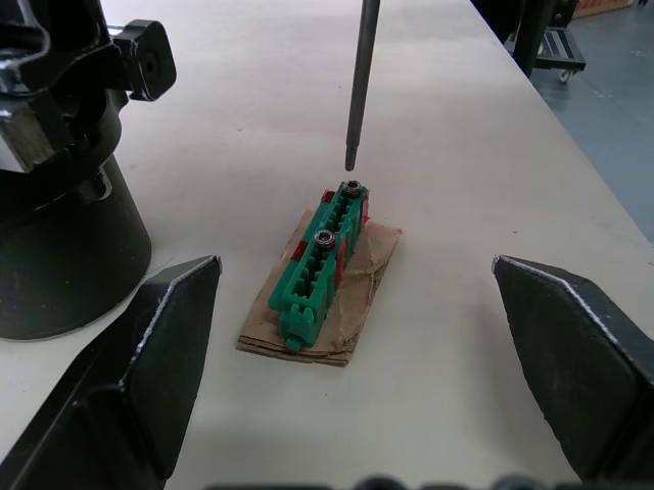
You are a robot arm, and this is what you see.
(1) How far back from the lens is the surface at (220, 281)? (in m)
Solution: I'd estimate 0.110 m.
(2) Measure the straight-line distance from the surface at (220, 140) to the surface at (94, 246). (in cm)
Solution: Somewhere around 8.1 cm.
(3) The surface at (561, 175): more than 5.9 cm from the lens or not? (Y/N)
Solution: Y
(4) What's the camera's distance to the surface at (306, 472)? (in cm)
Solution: About 7.7 cm from the camera.
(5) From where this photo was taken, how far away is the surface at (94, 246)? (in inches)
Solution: About 3.6 in.
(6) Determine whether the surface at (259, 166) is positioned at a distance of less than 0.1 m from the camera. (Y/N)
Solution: N
